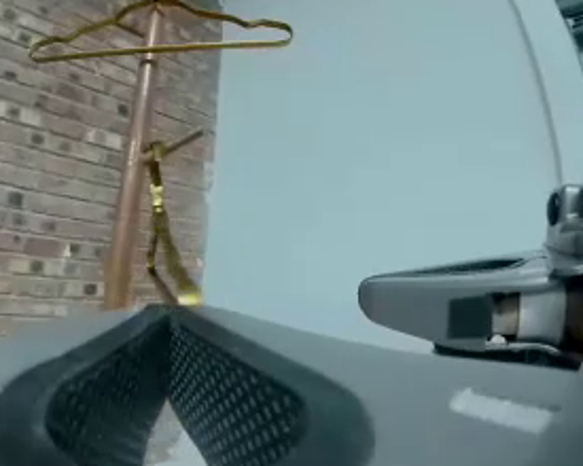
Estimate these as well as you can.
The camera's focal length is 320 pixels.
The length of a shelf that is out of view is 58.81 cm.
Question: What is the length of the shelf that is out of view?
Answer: 58.81 cm

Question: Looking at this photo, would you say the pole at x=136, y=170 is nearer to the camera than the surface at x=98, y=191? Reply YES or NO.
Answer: YES

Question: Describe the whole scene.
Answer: A copper-brown stand with gold-coloured hangers on it stands in front of a brick wall on the left. A plain pale blue surface fills much of the background. Grey gripper parts with dark textured pads take up the bottom and right of the view.

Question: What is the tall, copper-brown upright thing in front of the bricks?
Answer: It is a pole that looks like part of a coat or clothes stand.

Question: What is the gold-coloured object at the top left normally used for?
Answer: It is normally used for hanging up clothes.

